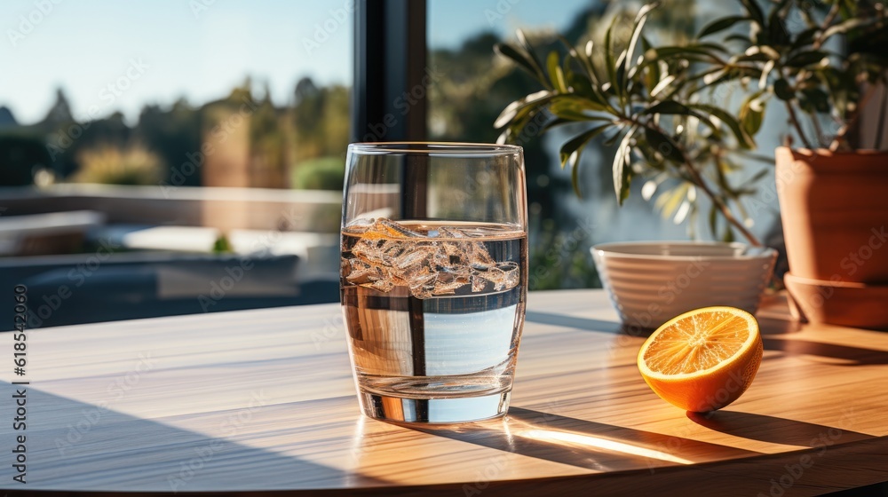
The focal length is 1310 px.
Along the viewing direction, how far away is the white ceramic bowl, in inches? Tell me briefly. Approximately 30.3 inches.
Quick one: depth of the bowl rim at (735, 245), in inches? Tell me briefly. 33.5 inches from the camera.
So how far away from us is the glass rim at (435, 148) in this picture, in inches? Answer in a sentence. It's roughly 21.8 inches from the lens.
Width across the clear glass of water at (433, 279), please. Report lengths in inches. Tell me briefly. 3.1 inches
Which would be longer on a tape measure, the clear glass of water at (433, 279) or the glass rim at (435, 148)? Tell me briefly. In real life, the clear glass of water.
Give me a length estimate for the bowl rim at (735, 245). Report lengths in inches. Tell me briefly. Approximately 4.6 inches.
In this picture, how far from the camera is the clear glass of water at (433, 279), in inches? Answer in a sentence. I'd estimate 21.6 inches.
